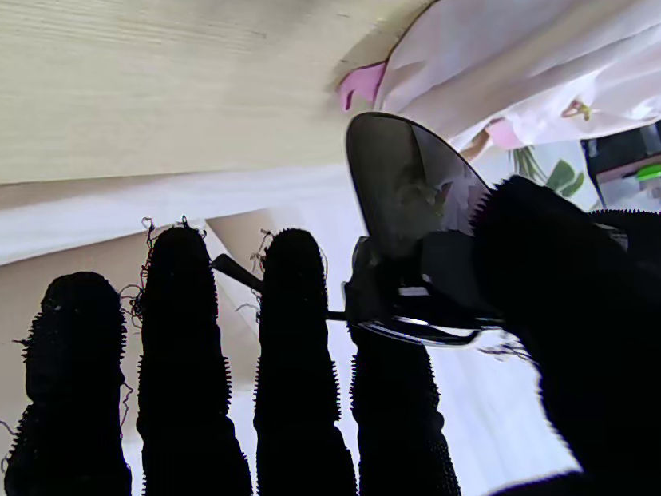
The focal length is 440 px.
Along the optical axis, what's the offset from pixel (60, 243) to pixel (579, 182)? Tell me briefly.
0.622 m farther.
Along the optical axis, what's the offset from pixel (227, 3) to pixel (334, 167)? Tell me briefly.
0.411 m farther.
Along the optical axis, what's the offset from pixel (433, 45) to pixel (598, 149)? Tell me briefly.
2.303 m farther.
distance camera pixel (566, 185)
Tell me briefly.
Approximately 1.049 m.
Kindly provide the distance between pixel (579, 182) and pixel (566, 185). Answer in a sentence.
My estimate is 0.034 m.
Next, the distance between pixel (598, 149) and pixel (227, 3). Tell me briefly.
Roughly 2.889 m.
